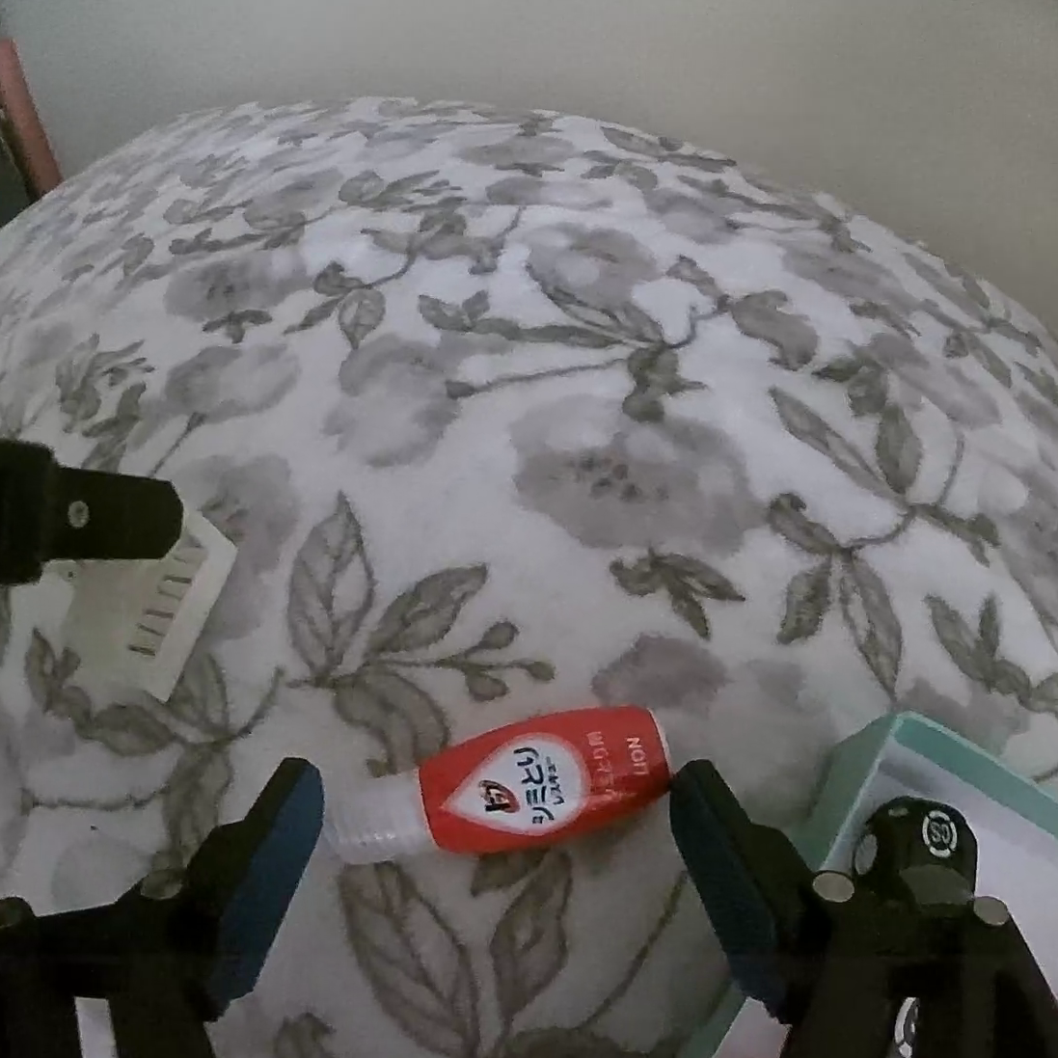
Query: Which edge of the photo, left or right, is the teal-rimmed box located at x=826, y=836 nearer to?
Result: right
Query: Would the teal-rimmed box located at x=826, y=836 be on the right or left hand side of a person facing the camera head-on?
Result: left
